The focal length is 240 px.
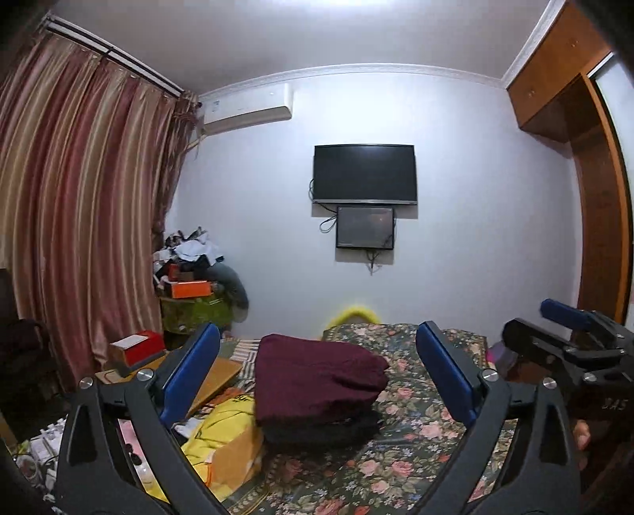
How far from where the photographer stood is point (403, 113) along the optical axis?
1592 mm

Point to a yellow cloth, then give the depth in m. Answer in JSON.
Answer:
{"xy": [222, 432], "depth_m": 0.437}

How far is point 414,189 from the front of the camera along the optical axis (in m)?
1.545

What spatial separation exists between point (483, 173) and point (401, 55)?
119.5cm

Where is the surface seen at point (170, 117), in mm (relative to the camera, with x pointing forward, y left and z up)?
(1705, 1387, 1294)

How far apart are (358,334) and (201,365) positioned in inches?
36.36

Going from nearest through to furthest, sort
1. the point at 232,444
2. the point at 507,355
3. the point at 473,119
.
the point at 232,444 < the point at 507,355 < the point at 473,119

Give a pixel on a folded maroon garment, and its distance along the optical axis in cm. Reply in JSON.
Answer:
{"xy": [317, 380], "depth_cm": 35.5}

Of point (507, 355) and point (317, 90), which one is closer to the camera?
point (507, 355)

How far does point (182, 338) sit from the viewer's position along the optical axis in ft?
4.970

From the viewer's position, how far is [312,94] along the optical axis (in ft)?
5.702

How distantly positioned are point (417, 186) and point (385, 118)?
1.982ft

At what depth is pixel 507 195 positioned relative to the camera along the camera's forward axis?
4.715 ft

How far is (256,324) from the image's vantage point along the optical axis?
6.139 ft

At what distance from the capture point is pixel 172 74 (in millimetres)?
1452

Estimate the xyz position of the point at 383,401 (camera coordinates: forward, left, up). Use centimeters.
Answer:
(56.3, -17.8, -39.6)

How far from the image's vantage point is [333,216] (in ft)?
5.672

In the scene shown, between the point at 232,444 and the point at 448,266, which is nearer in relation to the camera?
the point at 232,444

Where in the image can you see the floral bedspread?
(396, 468)

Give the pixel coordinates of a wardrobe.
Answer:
(594, 198)

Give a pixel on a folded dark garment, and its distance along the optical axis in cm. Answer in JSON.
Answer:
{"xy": [321, 430], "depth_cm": 36.1}

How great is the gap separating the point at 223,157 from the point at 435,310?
213.7 centimetres

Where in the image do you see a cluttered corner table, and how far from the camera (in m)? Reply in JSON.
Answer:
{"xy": [194, 301], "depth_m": 1.468}
